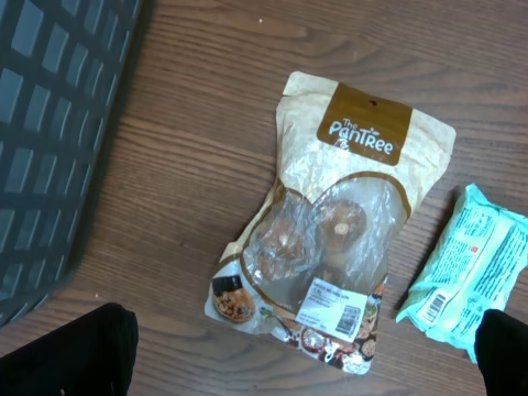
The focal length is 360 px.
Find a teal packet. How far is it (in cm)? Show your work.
Position in the image: (477, 274)
Edges: (438, 340), (508, 211)
Size in pixels = √((508 − 438)² + (340 − 211)²) = 147 px
Actual size ≈ 12.0 cm
Distance = focal length × actual size / size in pixels = 360 × 12.0 / 147 = 29.4 cm
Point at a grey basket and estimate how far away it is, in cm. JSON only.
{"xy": [15, 131], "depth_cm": 18.8}
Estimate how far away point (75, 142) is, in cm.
24.4
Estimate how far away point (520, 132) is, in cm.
31.6
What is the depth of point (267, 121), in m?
0.32
